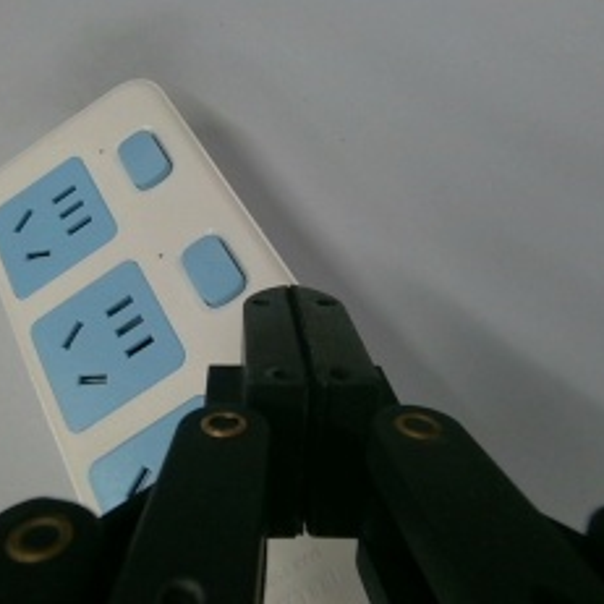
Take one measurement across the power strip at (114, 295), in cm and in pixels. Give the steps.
True span ~ 6.9 cm
Edge pixels: (23, 360), (241, 206)
Span in the image = sqrt((241 - 23)**2 + (360 - 206)**2) = 267 px
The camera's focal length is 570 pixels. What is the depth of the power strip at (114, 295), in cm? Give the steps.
Distance = focal length * true span / span in the image = 570 * 6.9 / 267 = 14.7 cm
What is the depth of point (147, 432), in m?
0.129
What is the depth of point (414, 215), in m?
0.159
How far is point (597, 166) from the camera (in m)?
0.148
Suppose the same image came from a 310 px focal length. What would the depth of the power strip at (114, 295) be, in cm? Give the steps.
Distance = focal length * true span / span in the image = 310 * 6.9 / 267 = 8.0 cm
